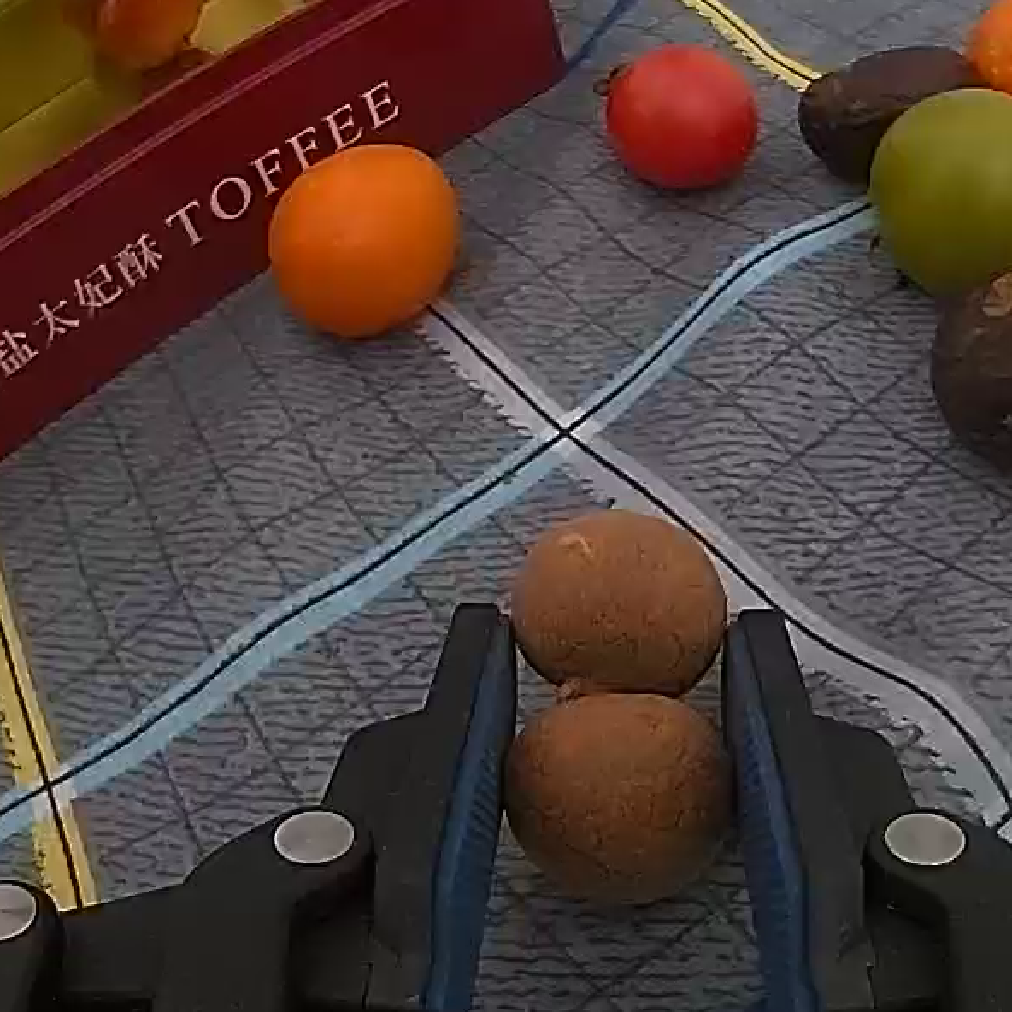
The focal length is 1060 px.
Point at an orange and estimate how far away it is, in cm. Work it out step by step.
Position in the image: (364, 238)
Edges: (277, 282), (455, 199)
Apparent span = √((455 − 277)² + (282 − 199)²) = 196 px
Physical span ≈ 3.8 cm
Depth = focal length × physical span ÷ apparent span = 1060 × 3.8 ÷ 196 = 20.6 cm
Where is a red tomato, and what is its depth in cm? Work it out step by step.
Position in the image: (681, 115)
Edges: (604, 118), (759, 118)
Apparent span = 759 − 604 = 155 px
Physical span ≈ 3.2 cm
Depth = focal length × physical span ÷ apparent span = 1060 × 3.2 ÷ 155 = 21.9 cm
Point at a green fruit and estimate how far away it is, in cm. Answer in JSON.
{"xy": [968, 192], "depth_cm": 16.6}
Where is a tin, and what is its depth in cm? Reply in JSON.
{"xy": [199, 247], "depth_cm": 22.1}
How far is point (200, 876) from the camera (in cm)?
6.8
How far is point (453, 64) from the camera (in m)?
0.25
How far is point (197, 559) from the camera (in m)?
0.18
